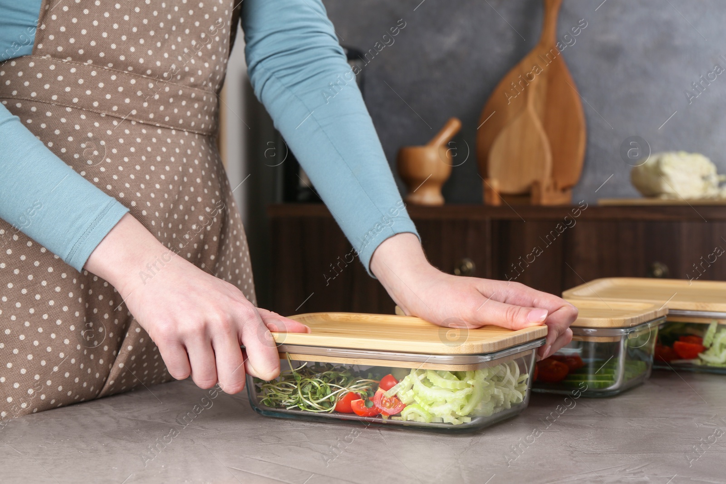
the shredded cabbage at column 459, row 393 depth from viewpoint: 0.775 m.
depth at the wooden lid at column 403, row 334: 0.859 m.
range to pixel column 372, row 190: 1.029 m.
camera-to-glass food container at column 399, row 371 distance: 0.782 m.
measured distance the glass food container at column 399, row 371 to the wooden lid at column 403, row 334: 0.079 m.
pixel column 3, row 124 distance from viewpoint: 0.816 m.
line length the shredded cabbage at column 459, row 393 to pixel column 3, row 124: 0.401 m.
